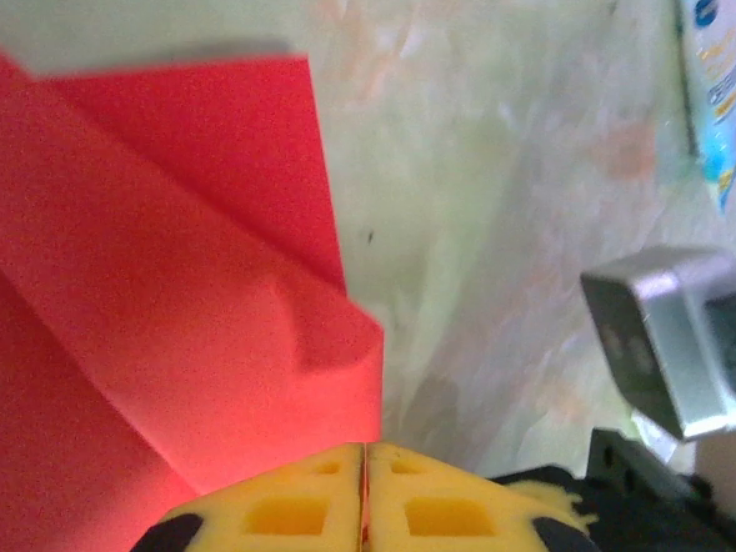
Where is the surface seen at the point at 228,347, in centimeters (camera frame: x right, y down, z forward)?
(-2.8, 1.4, 9.8)

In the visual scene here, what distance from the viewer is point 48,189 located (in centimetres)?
7.6

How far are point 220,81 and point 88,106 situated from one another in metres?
0.025

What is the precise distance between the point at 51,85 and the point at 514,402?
177 millimetres

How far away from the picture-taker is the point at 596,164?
8.71 inches

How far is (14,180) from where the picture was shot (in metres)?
0.073

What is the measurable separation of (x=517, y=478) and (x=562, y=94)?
14.3 centimetres

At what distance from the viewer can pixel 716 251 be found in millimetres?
111

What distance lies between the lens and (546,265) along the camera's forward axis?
19.8 cm

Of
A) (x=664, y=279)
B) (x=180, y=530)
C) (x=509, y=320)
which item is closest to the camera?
(x=180, y=530)

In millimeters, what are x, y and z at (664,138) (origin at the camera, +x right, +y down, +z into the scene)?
(169, -79, 281)

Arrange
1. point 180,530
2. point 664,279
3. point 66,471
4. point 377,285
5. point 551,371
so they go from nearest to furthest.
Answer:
1. point 180,530
2. point 66,471
3. point 664,279
4. point 377,285
5. point 551,371

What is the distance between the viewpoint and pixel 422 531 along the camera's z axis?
0.072 metres

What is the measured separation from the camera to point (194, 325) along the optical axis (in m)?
0.094

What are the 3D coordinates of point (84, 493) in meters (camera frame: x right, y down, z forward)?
(-0.051, 0.039, 0.086)

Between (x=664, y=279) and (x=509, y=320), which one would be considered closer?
(x=664, y=279)

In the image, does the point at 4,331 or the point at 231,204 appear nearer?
the point at 4,331

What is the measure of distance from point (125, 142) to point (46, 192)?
16 mm

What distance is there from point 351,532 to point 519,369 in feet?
0.475

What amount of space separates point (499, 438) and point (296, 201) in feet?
0.420

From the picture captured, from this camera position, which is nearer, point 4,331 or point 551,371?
point 4,331

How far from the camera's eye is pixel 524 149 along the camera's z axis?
0.581ft

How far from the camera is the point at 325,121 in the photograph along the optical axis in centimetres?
11.5
